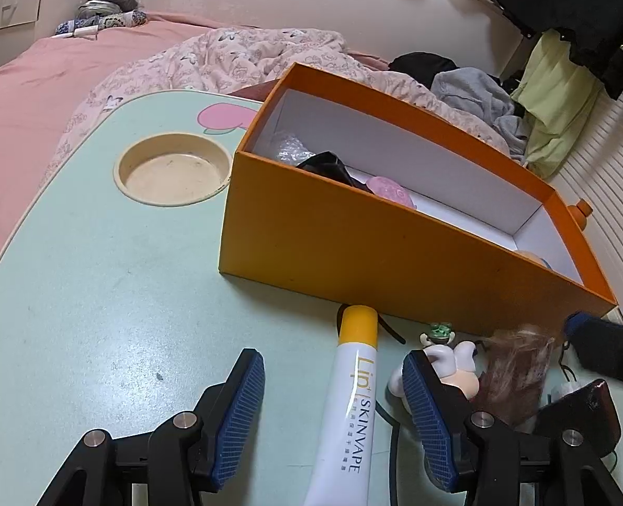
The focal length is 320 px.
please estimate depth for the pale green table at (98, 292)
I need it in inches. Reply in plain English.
The pale green table at (98, 292) appears at a camera distance of 4.8 inches.

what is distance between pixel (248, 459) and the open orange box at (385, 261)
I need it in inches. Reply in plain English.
Pixel (248, 459) and the open orange box at (385, 261) are 3.9 inches apart.

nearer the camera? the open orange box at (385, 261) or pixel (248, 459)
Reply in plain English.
Checking the open orange box at (385, 261) against pixel (248, 459), the one with less depth is pixel (248, 459).

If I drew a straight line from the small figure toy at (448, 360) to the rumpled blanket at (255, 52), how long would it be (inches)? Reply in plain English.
In the real scene, the small figure toy at (448, 360) and the rumpled blanket at (255, 52) are separated by 35.2 inches, point to point.

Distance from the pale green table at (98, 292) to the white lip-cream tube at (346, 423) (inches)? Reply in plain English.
In the real scene, the white lip-cream tube at (346, 423) and the pale green table at (98, 292) are separated by 4.8 inches, point to point.

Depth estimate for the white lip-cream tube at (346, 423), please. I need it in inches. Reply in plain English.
In camera coordinates, the white lip-cream tube at (346, 423) has a depth of 4.3 inches.

